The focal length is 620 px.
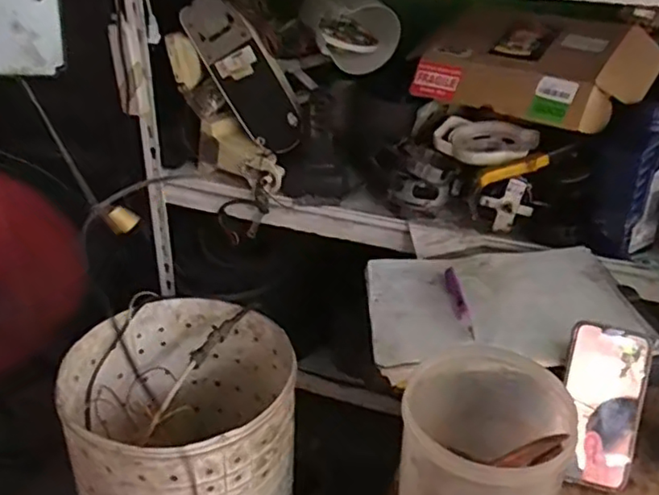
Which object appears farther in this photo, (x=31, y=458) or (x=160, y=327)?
(x=31, y=458)

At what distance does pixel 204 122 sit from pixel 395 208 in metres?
0.34

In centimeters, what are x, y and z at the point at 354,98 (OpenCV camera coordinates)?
(4.3, -26.1, 107.6)

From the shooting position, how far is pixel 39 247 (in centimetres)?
94.3

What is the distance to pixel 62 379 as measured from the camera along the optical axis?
2.189ft

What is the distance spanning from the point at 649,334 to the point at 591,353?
8.1 cm

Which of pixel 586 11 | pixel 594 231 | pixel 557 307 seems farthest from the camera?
pixel 586 11

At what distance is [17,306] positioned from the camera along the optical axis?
977mm

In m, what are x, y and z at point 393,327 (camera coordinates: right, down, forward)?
(0.075, 0.094, 0.724)

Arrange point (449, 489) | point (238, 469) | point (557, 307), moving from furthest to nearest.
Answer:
point (557, 307), point (238, 469), point (449, 489)

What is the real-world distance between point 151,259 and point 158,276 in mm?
37

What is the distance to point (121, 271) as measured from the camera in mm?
1123

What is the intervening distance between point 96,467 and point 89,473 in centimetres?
3.2

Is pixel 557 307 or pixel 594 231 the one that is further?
pixel 594 231

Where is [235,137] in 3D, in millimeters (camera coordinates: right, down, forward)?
(-160, -188, 1047)

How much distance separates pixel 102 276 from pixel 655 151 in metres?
0.91

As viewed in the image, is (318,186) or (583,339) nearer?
(583,339)

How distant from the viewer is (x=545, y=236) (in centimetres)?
91.3

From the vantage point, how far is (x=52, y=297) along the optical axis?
997 millimetres

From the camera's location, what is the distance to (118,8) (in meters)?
0.90

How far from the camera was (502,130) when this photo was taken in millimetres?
962

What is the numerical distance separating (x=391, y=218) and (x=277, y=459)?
408mm

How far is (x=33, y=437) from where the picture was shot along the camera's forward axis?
1132 millimetres
